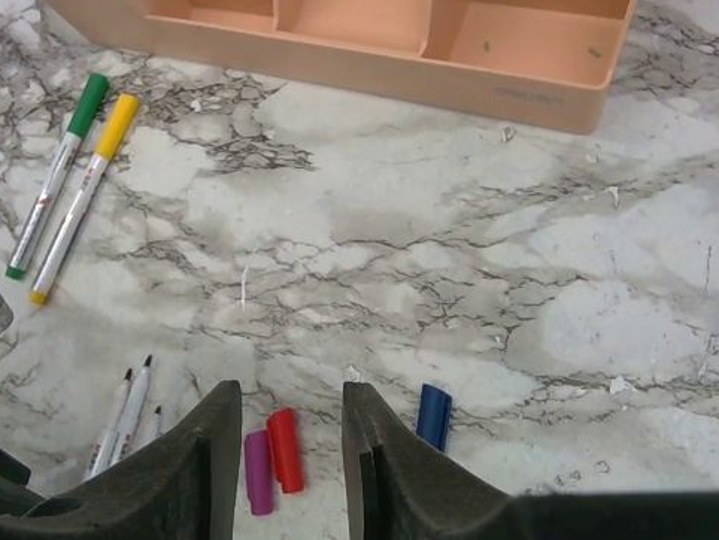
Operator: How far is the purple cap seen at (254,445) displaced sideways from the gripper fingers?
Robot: left by 2.5cm
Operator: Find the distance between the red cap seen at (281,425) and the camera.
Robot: 29.5cm
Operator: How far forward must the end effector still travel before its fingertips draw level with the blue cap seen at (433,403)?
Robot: 6.4cm
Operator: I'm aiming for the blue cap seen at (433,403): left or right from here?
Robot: right
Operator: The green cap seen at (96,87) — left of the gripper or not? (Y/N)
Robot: Y
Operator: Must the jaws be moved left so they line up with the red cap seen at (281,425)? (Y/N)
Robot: Y
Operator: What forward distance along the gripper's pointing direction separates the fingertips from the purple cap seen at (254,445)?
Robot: 6.1cm
